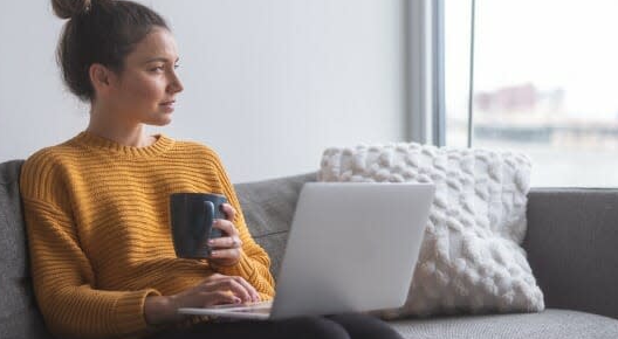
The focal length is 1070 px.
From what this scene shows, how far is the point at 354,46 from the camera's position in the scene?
336 cm

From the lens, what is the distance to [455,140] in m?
3.59

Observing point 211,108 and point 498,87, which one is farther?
point 498,87

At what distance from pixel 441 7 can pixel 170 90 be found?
5.46 feet

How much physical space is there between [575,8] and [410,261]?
188 cm

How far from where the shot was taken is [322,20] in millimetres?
3244

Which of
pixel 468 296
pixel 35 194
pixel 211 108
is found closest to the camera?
pixel 35 194

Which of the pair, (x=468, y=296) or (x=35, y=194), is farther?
(x=468, y=296)

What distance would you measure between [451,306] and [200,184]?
61 cm

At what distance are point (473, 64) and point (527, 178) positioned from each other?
81 cm

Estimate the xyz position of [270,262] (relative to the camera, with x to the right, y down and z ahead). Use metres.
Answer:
(-0.08, 0.21, 2.37)

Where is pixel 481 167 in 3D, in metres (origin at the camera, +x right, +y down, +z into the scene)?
(0.41, 0.00, 2.52)

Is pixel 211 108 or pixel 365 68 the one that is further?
pixel 365 68

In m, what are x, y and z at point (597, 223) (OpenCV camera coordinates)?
(0.66, 0.12, 2.44)

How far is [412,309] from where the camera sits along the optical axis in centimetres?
232

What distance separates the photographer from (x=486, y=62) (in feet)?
11.6

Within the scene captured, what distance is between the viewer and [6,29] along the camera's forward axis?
2.34 meters

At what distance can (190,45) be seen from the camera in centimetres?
279

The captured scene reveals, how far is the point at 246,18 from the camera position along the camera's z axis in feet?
9.75

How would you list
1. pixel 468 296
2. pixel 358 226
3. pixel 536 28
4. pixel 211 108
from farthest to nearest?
pixel 536 28 → pixel 211 108 → pixel 468 296 → pixel 358 226

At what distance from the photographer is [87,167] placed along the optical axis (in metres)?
2.02

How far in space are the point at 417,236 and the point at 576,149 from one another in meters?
1.81

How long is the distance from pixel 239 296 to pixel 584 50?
1.91m
